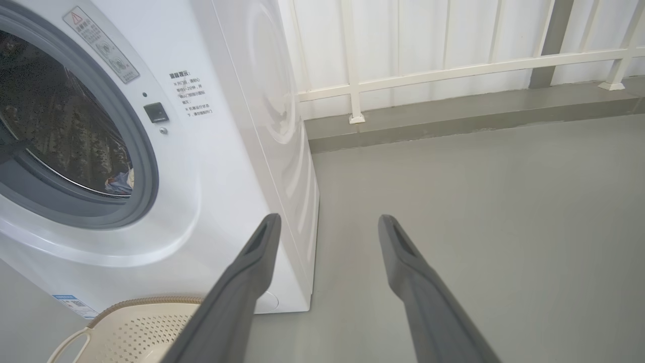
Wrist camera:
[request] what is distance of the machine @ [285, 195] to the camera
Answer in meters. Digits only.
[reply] 0.446
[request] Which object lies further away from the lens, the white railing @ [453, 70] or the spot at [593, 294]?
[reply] white railing @ [453, 70]
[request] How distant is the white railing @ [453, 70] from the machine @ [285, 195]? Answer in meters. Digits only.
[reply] 1.035
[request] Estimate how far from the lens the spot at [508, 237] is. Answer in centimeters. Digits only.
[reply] 60.0
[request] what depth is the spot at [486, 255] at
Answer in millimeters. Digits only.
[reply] 574
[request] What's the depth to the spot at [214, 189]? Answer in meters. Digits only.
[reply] 0.334
